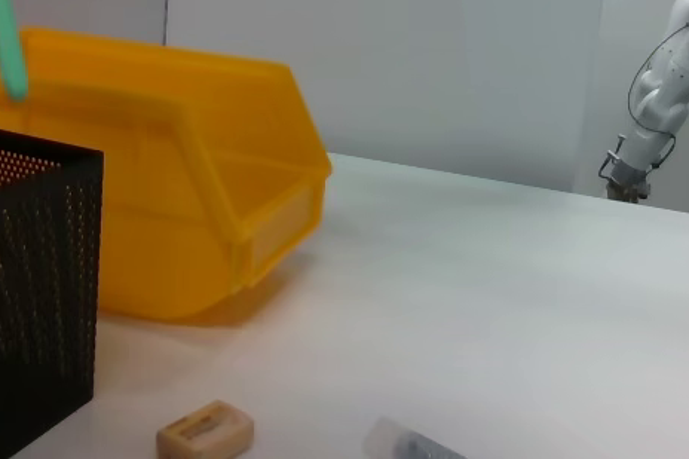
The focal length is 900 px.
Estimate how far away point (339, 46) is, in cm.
84.1
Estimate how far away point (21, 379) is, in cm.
34.3
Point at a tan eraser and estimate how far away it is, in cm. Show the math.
Location: (220, 430)
Endpoints: (161, 430), (253, 430)
Size in the image = 253 - 161 = 92 px
Actual size: about 3.6 cm
Distance from the camera = focal length * actual size / size in the image = 900 * 3.6 / 92 = 35.2 cm
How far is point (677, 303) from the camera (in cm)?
55.5
